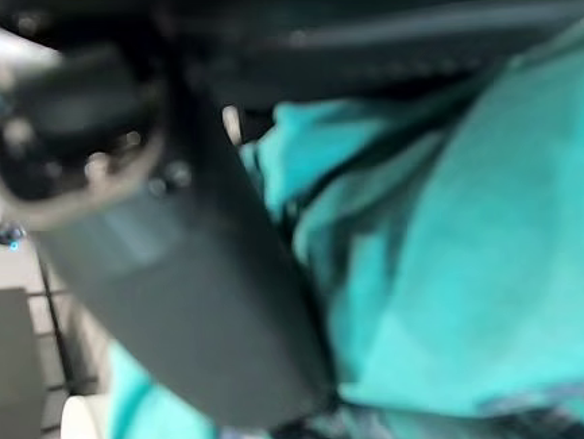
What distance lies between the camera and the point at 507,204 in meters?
0.08

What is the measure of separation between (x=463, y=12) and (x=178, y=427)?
4.04 inches

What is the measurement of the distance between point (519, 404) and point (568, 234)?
1.23 inches

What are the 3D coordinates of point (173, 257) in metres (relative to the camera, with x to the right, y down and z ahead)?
(-0.017, 0.006, 0.062)

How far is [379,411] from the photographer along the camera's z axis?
0.09m

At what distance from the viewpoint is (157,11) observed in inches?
2.16

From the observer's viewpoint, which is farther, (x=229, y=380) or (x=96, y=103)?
(x=229, y=380)

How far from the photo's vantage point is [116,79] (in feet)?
0.18

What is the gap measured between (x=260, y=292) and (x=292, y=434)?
3.8 cm

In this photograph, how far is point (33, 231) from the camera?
0.06 meters

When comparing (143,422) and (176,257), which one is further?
(143,422)

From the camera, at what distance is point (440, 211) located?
79mm

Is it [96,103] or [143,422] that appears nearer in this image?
[96,103]

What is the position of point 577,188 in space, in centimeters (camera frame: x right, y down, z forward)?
(5.2, -0.6, 7.2)

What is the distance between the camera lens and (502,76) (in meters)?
0.08

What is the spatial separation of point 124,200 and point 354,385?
0.188 feet

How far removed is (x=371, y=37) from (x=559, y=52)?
0.05 metres

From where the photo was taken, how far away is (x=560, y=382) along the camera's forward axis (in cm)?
6.7

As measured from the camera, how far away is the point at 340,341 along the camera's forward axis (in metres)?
0.08

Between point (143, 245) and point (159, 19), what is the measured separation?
3.1 centimetres

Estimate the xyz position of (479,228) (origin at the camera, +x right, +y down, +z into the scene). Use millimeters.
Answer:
(36, 2, 76)
